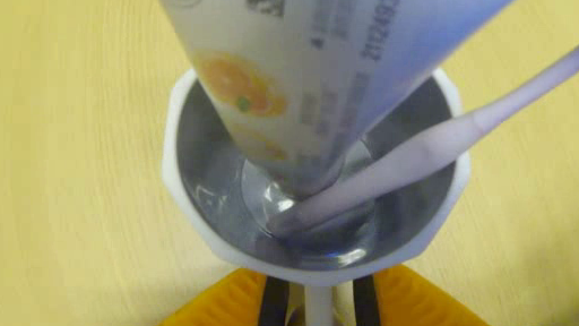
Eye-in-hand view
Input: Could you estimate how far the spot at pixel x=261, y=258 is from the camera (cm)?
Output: Around 9.6 centimeters.
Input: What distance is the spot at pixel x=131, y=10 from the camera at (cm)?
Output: Roughly 23.4 centimeters.
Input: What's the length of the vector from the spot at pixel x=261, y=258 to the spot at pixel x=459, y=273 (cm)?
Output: Somewhere around 15.9 centimeters.
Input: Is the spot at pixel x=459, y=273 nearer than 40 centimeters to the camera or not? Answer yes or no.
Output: yes
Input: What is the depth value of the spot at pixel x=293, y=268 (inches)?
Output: 3.7 inches from the camera.
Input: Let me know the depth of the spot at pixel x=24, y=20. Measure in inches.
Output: The camera is 8.9 inches from the spot at pixel x=24, y=20.
